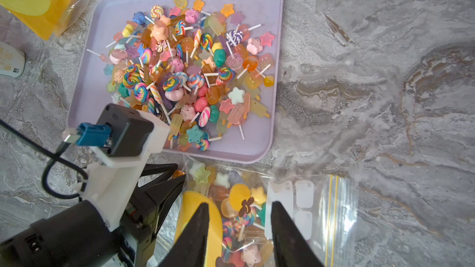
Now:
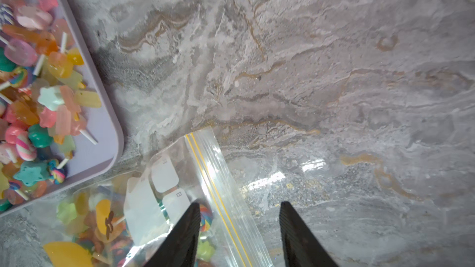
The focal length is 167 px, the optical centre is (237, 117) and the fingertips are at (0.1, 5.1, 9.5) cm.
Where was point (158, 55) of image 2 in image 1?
[322, 107]
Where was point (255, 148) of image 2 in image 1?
[373, 215]
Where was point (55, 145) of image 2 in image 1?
[217, 125]
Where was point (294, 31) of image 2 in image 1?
[445, 148]
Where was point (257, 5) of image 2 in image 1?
[419, 115]
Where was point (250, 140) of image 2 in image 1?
[371, 207]
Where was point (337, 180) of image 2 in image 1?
out of view
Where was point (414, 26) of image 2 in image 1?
out of view
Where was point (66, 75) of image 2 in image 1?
[252, 87]
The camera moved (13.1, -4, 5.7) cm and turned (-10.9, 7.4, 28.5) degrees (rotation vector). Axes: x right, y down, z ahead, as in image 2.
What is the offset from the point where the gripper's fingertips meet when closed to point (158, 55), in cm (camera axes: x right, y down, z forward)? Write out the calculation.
Same point in image 1: (322, 107)
Lens distortion: small
Without the rotation = (322, 107) rotated by (10.9, -7.4, -28.5) degrees = (278, 42)
Disparity in x = 278 - 158 = 120 px
Pixels from centre = 278 - 237 = 41 px
Depth = (focal length * move right - pixels from centre * move ahead) / disparity = (167 * 13.1 - 41 * 5.7) / 120 = (2187.7 - 233.7) / 120 = 1954 / 120 = 16.3 cm
Right of the camera ≈ -7.8 cm
Down from the camera ≈ -5.6 cm
From the fingertips = (right, down, depth) - fingertips = (-7.8, -5.6, 16.3) - (0.1, 5.1, 9.5) = (-7.9, -10.7, 6.8) cm
Between the fingers? no
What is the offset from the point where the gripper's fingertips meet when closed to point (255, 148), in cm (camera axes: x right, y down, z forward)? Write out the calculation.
Same point in image 1: (373, 215)
Lens distortion: small
Without the rotation = (373, 215) rotated by (10.9, -7.4, -28.5) degrees = (354, 111)
Disparity in x = 354 - 255 = 99 px
Pixels from centre = 354 - 237 = 117 px
Depth = (focal length * move right - pixels from centre * move ahead) / disparity = (167 * 13.1 - 117 * 5.7) / 99 = (2187.7 - 666.9) / 99 = 1520.8 / 99 = 15.4 cm
Right of the camera ≈ 1.7 cm
Down from the camera ≈ 2.7 cm
From the fingertips = (right, down, depth) - fingertips = (1.7, 2.7, 15.4) - (0.1, 5.1, 9.5) = (1.6, -2.4, 5.9) cm
Between the fingers? no
